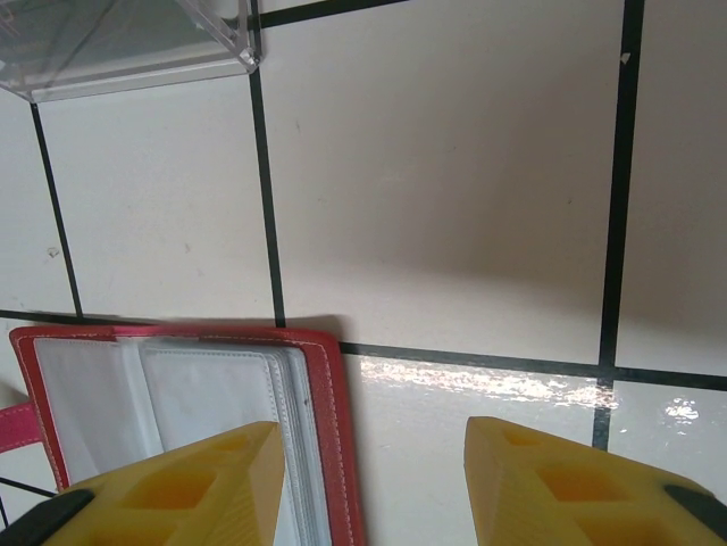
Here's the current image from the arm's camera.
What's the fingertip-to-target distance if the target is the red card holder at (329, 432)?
Roughly 6.0 cm
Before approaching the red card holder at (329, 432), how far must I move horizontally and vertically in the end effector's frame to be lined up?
1.3 cm to the left, 4.0 cm down
